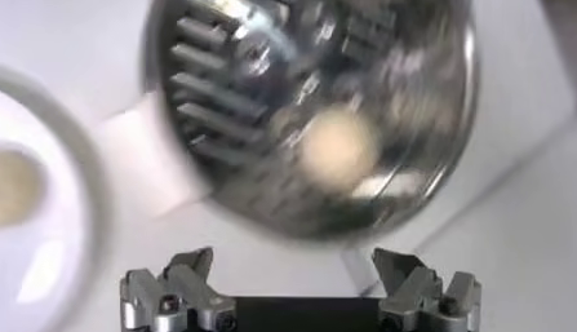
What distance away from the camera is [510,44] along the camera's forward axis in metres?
0.711

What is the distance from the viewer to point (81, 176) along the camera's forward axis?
1.532 ft

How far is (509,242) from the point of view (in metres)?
0.609

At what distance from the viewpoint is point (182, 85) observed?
36.1 centimetres

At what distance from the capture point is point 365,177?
38.7cm

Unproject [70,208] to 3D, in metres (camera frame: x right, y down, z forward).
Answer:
(-0.231, 0.045, 0.444)

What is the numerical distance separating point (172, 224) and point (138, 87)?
0.165 m

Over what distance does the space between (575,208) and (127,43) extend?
0.631 m

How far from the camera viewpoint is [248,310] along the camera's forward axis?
159 millimetres

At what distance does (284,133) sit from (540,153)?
543 millimetres

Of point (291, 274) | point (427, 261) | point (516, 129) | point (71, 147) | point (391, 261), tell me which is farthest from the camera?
point (516, 129)

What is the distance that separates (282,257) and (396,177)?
0.788ft

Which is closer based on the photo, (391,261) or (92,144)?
(391,261)

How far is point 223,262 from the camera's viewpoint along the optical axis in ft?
1.756

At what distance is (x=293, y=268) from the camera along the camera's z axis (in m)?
0.571

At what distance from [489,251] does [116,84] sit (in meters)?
0.537

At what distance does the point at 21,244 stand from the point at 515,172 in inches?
28.13

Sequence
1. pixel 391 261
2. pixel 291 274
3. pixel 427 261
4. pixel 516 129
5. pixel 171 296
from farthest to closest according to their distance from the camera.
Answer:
pixel 516 129
pixel 427 261
pixel 291 274
pixel 391 261
pixel 171 296

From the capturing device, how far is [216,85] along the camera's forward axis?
0.373m

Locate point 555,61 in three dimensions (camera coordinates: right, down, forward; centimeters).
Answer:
(46.5, -18.2, 75.3)

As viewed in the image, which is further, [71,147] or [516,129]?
[516,129]

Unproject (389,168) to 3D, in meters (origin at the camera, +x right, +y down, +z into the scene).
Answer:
(0.089, 0.002, 0.385)

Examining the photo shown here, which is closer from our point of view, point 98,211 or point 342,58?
point 342,58
